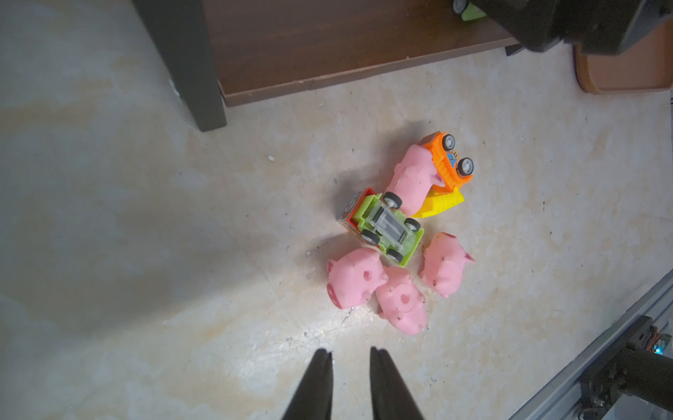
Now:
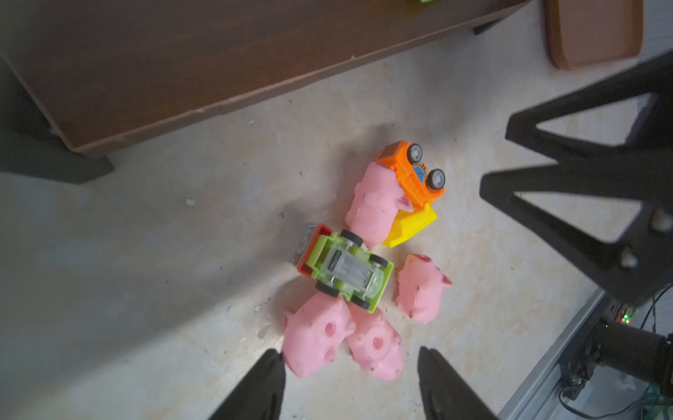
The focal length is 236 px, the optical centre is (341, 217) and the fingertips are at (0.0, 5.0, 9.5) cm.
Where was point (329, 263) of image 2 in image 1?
[373, 216]
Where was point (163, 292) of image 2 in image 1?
[243, 223]
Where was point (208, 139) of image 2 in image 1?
[289, 113]
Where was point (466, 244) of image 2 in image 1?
[488, 237]
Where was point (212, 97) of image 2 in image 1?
[309, 74]
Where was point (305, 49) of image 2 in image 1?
[374, 48]
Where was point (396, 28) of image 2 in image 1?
[442, 39]
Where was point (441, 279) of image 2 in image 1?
[464, 255]
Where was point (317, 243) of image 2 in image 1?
[364, 201]
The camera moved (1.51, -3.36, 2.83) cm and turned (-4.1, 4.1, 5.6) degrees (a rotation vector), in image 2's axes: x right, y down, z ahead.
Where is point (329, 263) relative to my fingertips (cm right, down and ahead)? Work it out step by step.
Match in image 1: (373, 216)
Lens distortion: small
Without the rotation = (373, 216) rotated by (4.1, -4.1, -5.6) degrees = (355, 197)
Shift in y = 197 - 263 = -66 px
Pixels from centre = 197 - 217 = -20 px
Depth = (focal length * move down - pixels from centre * move ahead) / shift = (236 * (-3.36) - (-20) * 2.83) / (-66) = (-792.96 - (-56.6)) / (-66) = -736.36 / (-66) = 11.2 cm
Right of the camera = (x - centre x) * depth / focal length = (329 - 341) * 11.2 / 236 = -0.6 cm
Down from the camera = (y - centre y) * depth / focal length = (263 - 217) * 11.2 / 236 = 2.2 cm
From the fingertips = (right, down, depth) - fingertips = (-0.6, 2.2, 11.2) - (0.0, 5.0, 9.5) = (-0.6, -2.8, 1.7) cm
Is that point where the fingertips would close? no
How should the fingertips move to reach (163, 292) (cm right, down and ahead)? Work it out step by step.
Match in image 1: (243, 223)
Lens distortion: small
Without the rotation = (243, 223) rotated by (4.1, -4.1, -5.6) degrees = (223, 217)
Shift in y = 217 - 292 = -75 px
Pixels from centre = 217 - 217 = 0 px
Depth = (focal length * move down - pixels from centre * move ahead) / shift = (236 * (-3.36) - 0 * 2.83) / (-75) = (-792.96 - 0) / (-75) = -792.96 / (-75) = 10.6 cm
Right of the camera: about -8.0 cm
Down from the camera: about 3.2 cm
From the fingertips = (right, down, depth) - fingertips = (-8.0, 3.2, 10.6) - (0.0, 5.0, 9.5) = (-8.0, -1.8, 1.1) cm
Is that point where the fingertips would close? no
